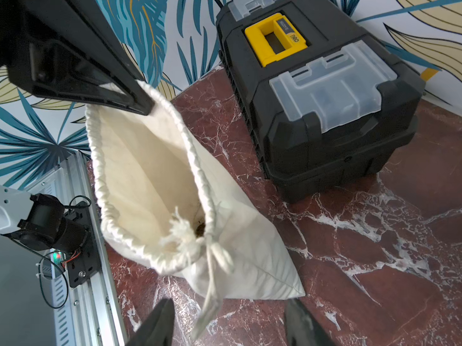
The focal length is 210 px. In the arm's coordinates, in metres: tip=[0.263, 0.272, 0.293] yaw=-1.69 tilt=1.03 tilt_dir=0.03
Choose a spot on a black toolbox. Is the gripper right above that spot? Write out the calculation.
Black toolbox: at (308, 148)
Where the gripper would land: (273, 321)
Gap right in the image ≈ 0.073 m
Gap up in the image ≈ 0.175 m
Image right, in the arm's axes = (cos(yaw), sin(yaw)) = (cos(-1.69), sin(-1.69)) = (-0.119, -0.993)
Image up, in the arm's axes = (-sin(yaw), cos(yaw)) = (0.993, -0.119)
Move = gap right × image right + gap up × image up = 0.073 × (-0.119, -0.993) + 0.175 × (0.993, -0.119) = (0.165, -0.093) m
Target = tip + move = (0.263, 0.272) + (0.165, -0.093) = (0.428, 0.179) m
Distance to move = √(0.165² + (-0.093)²) = 0.189 m
Lined up (within 0.02 m)? 0.189 ≥ 0.02, so no
